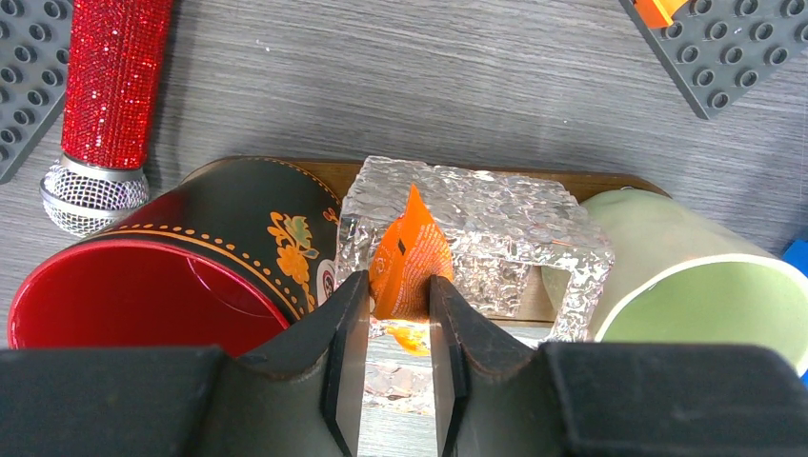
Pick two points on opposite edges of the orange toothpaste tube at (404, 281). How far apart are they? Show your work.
Real size ≈ 3.6 cm
Opposite edges: (383, 319), (437, 223)
Size in pixels = √((437 − 383)² + (319 − 223)²) = 110 px
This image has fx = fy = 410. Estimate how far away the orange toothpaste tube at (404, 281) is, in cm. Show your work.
Depth = focal length × real size / size in pixels = 410 × 3.6 / 110 = 13.4 cm
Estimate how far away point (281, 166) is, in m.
0.214
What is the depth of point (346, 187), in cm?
23.3
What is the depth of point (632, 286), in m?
0.150
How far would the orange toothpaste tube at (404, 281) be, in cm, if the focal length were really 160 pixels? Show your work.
Depth = focal length × real size / size in pixels = 160 × 3.6 / 110 = 5.2 cm
